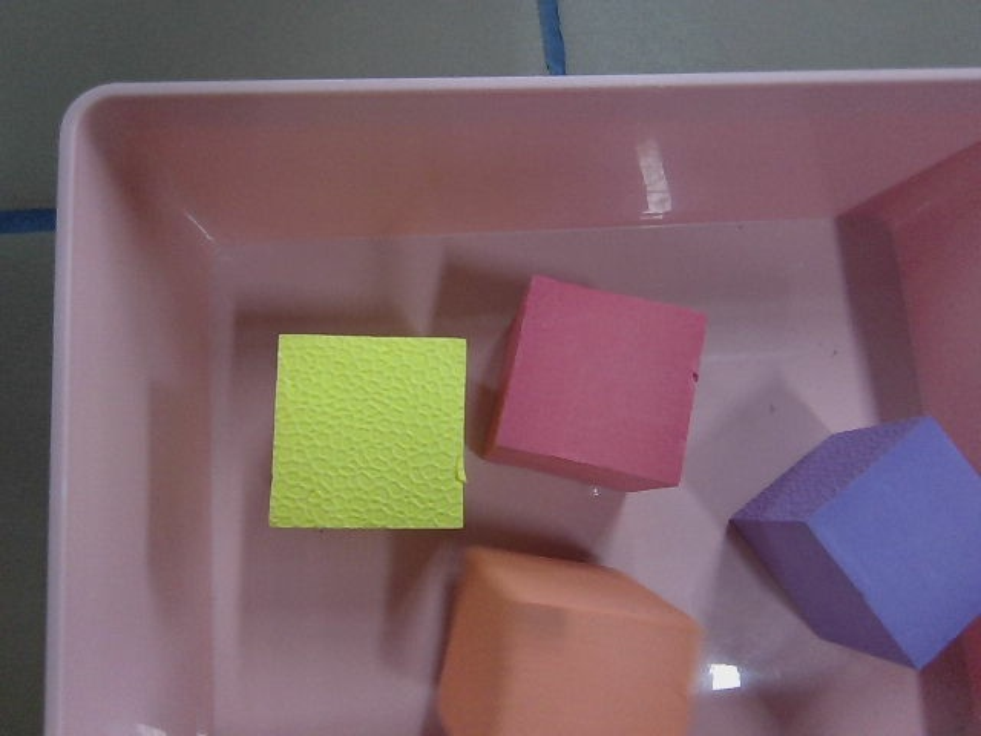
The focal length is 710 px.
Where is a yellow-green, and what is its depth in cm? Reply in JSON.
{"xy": [370, 407], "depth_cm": 22.9}
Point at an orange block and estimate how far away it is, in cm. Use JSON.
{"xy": [563, 647], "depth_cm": 20.4}
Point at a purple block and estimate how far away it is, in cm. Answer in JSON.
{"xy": [866, 529], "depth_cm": 23.8}
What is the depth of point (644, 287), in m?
0.311
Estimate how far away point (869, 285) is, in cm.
32.1
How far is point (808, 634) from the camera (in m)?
0.289
